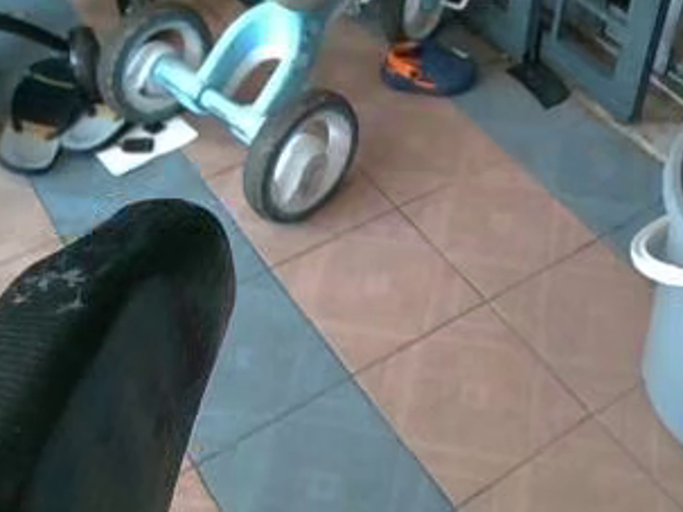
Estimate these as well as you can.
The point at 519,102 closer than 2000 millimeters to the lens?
yes

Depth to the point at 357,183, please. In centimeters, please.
~124.3 centimeters

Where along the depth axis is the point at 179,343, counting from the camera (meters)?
~0.087 meters

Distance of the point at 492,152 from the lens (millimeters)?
~1268 millimeters

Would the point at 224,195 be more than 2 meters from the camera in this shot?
no

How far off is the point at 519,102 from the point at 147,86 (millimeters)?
~528 millimeters

